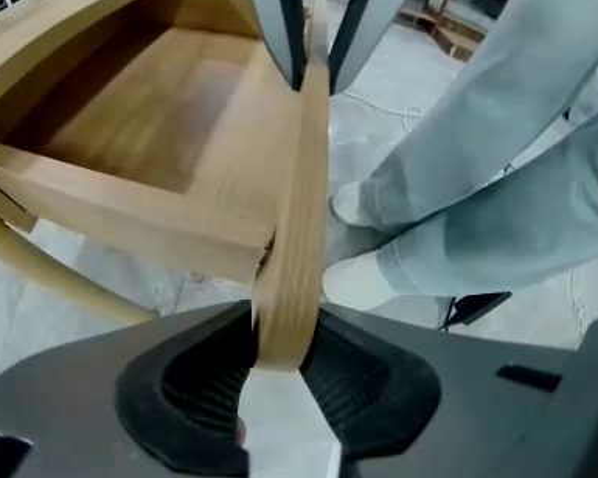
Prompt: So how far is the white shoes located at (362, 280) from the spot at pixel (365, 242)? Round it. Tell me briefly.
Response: Around 4 inches, point to point.

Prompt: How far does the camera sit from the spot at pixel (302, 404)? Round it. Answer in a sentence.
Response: The camera is 16 inches from the spot at pixel (302, 404).

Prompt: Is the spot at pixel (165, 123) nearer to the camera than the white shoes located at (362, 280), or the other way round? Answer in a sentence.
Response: The spot at pixel (165, 123) is the nearer one.

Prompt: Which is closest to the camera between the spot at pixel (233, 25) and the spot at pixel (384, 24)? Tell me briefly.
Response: Going with the spot at pixel (384, 24).

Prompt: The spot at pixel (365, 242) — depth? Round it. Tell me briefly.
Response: Approximately 22 inches.

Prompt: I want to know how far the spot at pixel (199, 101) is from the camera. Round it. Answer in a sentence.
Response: The spot at pixel (199, 101) sits about 7 inches away.

